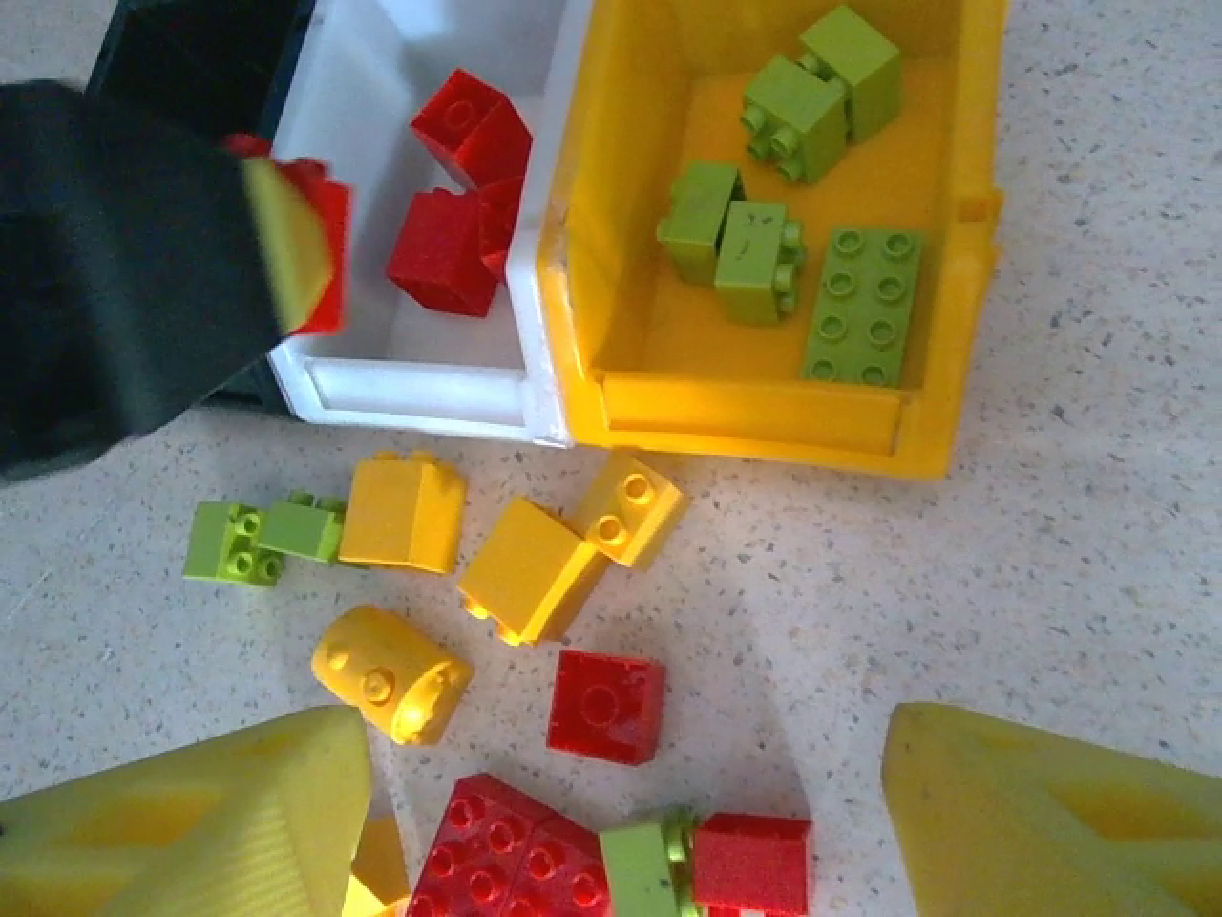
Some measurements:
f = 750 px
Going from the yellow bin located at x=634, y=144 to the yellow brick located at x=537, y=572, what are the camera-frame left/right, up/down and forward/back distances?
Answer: 1.3 in left, 5.7 in down, 0.3 in back
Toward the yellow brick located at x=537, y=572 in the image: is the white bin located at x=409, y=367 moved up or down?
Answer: Down
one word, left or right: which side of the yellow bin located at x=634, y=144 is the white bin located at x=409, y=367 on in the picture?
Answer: Left
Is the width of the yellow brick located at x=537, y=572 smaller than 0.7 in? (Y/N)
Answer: N
